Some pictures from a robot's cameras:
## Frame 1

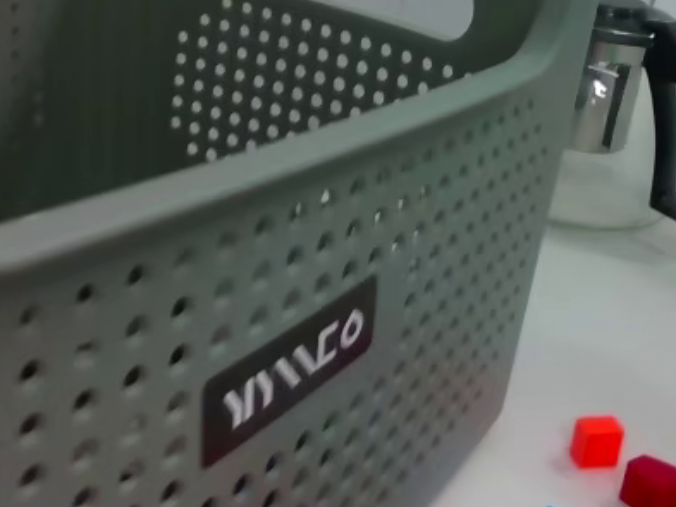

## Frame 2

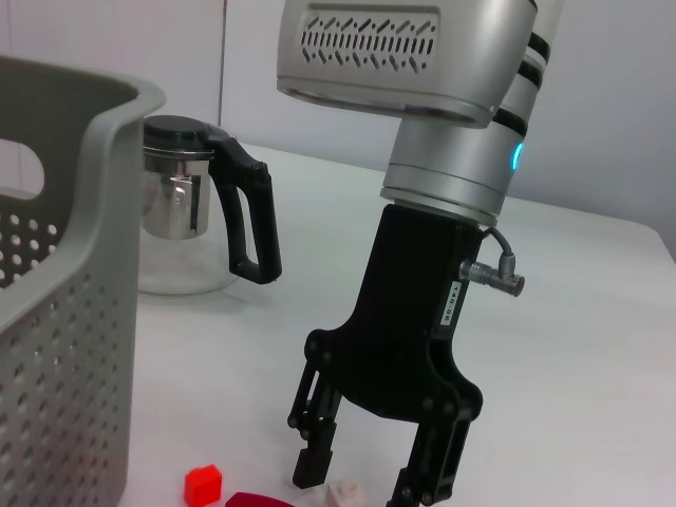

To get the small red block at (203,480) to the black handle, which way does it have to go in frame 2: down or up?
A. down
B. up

B. up

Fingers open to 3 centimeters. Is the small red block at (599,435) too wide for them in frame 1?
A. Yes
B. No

B. No

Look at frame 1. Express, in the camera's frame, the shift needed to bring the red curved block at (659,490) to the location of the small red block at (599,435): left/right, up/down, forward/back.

left 1.7 centimeters, then up 1.1 centimeters, then forward 2.3 centimeters

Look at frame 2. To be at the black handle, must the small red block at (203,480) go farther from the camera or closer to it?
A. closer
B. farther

B. farther

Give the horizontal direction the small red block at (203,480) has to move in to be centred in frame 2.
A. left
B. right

B. right

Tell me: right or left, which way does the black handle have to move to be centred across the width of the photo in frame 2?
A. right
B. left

A. right

